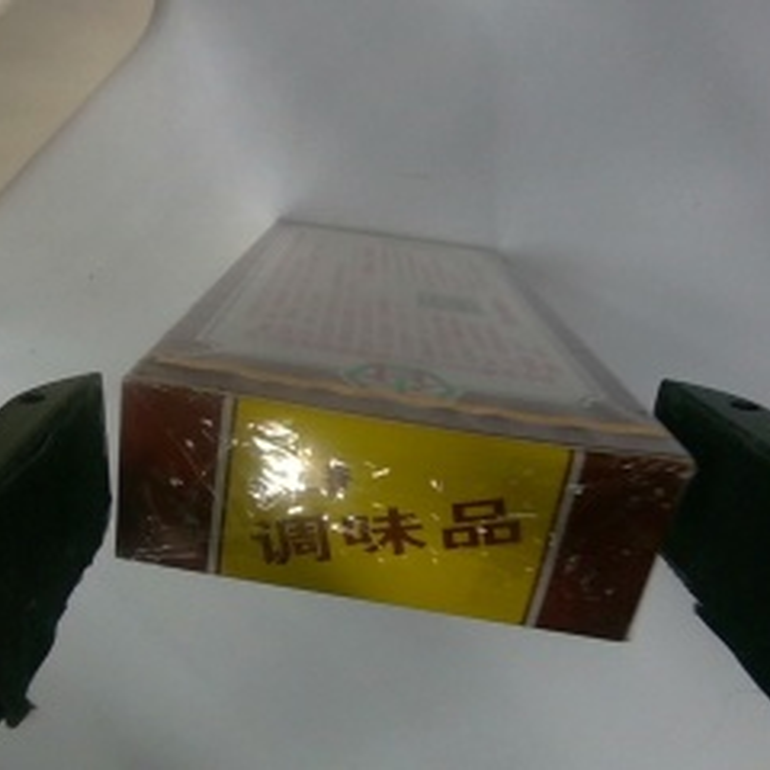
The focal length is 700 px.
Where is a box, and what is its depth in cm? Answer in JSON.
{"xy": [393, 450], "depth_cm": 7.3}
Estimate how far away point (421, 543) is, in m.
0.076
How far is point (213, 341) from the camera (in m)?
0.073
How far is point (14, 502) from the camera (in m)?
0.072
